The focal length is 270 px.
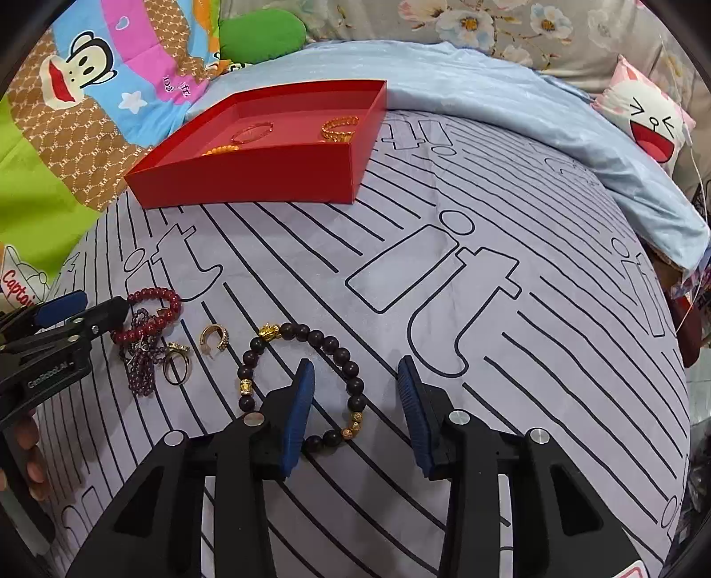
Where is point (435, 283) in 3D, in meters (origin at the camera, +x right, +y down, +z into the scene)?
(0.044, -0.009, 0.150)

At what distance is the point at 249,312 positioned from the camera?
146 mm

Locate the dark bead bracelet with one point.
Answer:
(355,385)

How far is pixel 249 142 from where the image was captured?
0.277 meters

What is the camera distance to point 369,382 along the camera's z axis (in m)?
0.123

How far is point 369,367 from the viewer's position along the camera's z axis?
126mm

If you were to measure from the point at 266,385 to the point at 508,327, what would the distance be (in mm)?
128

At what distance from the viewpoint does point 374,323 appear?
0.455 feet

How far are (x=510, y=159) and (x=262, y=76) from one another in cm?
52.2

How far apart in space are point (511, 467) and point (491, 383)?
0.059m

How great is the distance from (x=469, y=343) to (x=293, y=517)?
0.117 meters

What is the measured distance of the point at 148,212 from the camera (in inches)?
8.58

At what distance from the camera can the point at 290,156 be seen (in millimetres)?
161

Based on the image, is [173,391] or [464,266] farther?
[464,266]

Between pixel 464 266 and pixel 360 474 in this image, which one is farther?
pixel 464 266

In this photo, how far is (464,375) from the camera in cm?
12.1

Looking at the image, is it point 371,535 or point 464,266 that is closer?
point 371,535

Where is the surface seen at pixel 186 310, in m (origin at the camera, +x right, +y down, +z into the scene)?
(-0.106, 0.007, 0.149)
